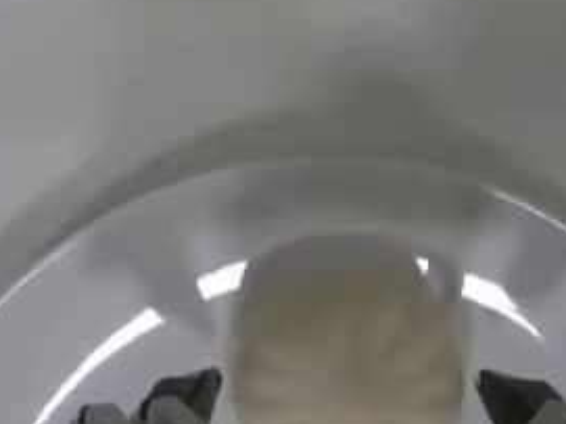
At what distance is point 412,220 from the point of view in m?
0.24

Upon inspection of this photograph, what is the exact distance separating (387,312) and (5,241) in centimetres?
13.9

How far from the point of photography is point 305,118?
253 millimetres

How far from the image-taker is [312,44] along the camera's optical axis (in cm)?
25.4

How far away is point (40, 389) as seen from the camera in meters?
0.24

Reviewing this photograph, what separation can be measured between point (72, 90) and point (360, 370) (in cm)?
14.6

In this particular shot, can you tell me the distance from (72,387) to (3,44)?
12.5 cm

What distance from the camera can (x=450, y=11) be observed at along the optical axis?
256 mm

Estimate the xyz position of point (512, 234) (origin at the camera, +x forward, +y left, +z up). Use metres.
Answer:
(0.244, -0.084, -0.008)

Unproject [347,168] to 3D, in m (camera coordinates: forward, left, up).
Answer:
(0.249, -0.024, 0.016)

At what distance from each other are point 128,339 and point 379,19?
148mm

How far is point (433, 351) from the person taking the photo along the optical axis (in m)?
0.25

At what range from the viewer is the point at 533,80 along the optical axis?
25.6 cm

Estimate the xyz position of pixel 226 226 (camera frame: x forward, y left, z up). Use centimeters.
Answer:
(23.9, 1.9, -0.5)

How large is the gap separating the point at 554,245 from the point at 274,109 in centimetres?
11.3

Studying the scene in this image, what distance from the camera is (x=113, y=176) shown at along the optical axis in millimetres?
251

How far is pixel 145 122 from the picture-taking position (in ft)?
0.83

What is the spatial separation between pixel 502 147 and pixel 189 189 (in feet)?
0.39
